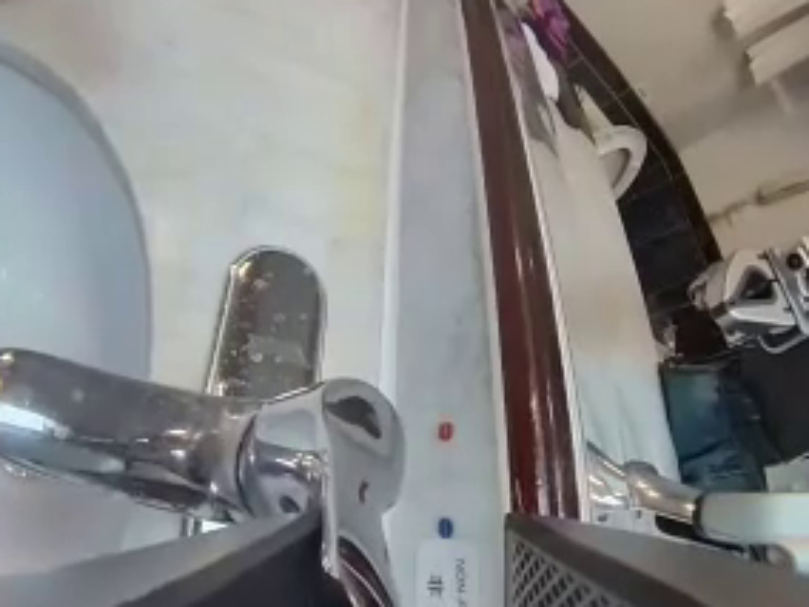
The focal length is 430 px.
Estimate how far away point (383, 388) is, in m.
0.286
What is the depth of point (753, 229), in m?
1.346
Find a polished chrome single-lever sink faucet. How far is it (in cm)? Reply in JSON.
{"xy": [121, 434], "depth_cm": 11.0}
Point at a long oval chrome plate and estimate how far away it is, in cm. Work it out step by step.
Pixel: (263, 337)
Opposite edges: (217, 319), (322, 329)
Apparent size = √((322 − 217)² + (329 − 319)²) = 105 px
Physical size ≈ 6.4 cm
Distance = focal length × physical size ÷ apparent size = 430 × 6.4 ÷ 105 = 26.2 cm
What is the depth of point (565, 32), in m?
1.153
